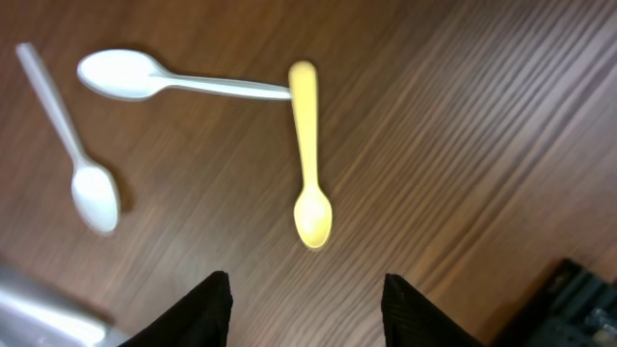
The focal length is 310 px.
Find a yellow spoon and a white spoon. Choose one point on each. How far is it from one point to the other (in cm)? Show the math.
Yellow spoon: at (313, 208), depth ≈ 27.2 cm
White spoon: at (94, 191), depth ≈ 27.2 cm
Gap across the image ≈ 19.2 cm
Depth gap = 27.2 - 27.2 = 0.0 cm
Straight-line distance = sqrt(gap across the image^2 + depth gap^2) = sqrt(19.2^2 + 0.0^2) = 19.2 cm
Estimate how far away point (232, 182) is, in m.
0.280
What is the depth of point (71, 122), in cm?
26.8
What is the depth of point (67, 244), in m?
0.288
